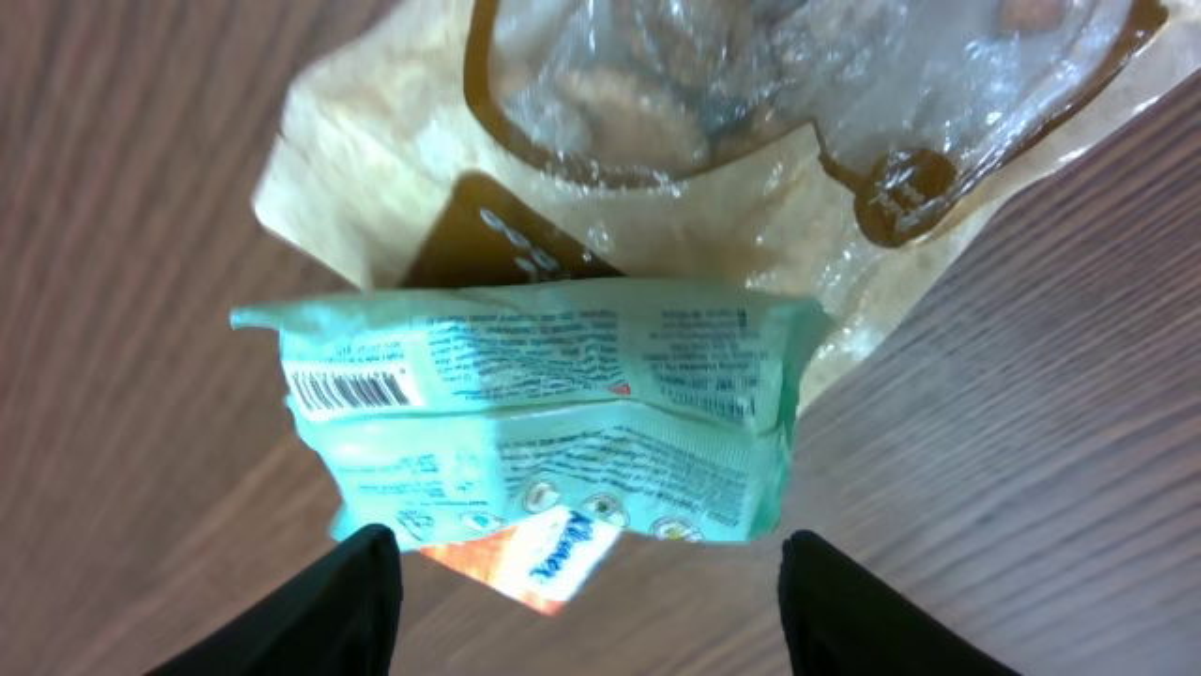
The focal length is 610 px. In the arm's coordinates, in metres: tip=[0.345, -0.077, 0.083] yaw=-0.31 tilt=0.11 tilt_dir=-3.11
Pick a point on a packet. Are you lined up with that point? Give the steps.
Packet: pixel (501, 402)
Spot straight below the gripper: (611, 438)
Gap right in the picture ≈ -0.022 m
Gap up in the picture ≈ 0.007 m
Picture right, in the arm's axes = (cos(yaw), sin(yaw)) = (cos(-0.31), sin(-0.31)) = (0.952, -0.305)
Picture up, in the arm's axes = (-sin(yaw), cos(yaw)) = (0.305, 0.952)
Move = gap right × picture right + gap up × picture up = -0.022 × (0.952, -0.305) + 0.007 × (0.305, 0.952) = (-0.019, 0.013) m
New position = tip + move = (0.345, -0.077) + (-0.019, 0.013) = (0.326, -0.064) m
Length of the move = √((-0.019)² + 0.013²) = 0.023 m
Lined up (within 0.02 m)? 0.023 ≥ 0.02, so no
